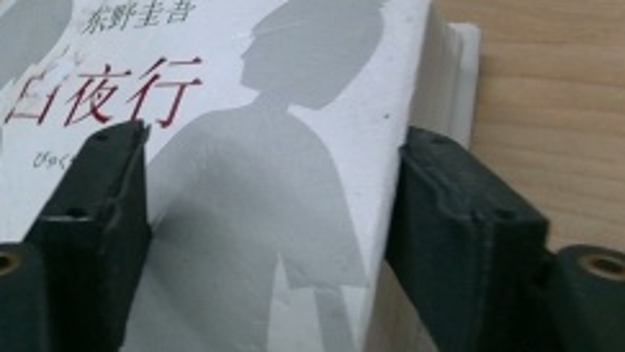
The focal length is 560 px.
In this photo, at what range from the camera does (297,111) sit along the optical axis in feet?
0.305

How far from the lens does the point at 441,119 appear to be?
0.125 m

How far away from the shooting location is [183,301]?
84 millimetres

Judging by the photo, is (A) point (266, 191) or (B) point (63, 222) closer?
(B) point (63, 222)

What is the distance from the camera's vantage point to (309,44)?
0.099 m

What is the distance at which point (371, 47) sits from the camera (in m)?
0.094

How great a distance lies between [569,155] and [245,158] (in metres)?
0.092

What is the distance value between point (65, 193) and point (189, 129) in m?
0.033

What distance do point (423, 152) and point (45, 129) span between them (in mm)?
87

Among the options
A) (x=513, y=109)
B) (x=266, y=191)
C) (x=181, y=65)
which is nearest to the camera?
(x=266, y=191)

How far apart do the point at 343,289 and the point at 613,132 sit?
100 mm

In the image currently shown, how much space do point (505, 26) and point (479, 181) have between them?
0.372 feet

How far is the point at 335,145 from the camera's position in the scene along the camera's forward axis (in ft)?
0.288

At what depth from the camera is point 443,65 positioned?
0.415 feet

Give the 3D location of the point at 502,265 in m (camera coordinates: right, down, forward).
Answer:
(0.022, 0.010, 0.071)

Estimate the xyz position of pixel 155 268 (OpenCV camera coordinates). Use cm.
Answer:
(-2.5, 1.5, 8.9)

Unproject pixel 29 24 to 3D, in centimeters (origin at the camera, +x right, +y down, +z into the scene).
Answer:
(-8.5, -4.6, 15.5)

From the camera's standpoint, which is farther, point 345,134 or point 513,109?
point 513,109

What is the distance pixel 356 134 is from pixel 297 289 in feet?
0.082

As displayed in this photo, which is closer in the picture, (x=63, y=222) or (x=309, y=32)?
(x=63, y=222)

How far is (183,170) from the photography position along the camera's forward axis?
0.314ft

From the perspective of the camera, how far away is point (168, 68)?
4.45 inches

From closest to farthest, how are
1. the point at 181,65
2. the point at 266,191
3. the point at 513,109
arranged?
1. the point at 266,191
2. the point at 181,65
3. the point at 513,109
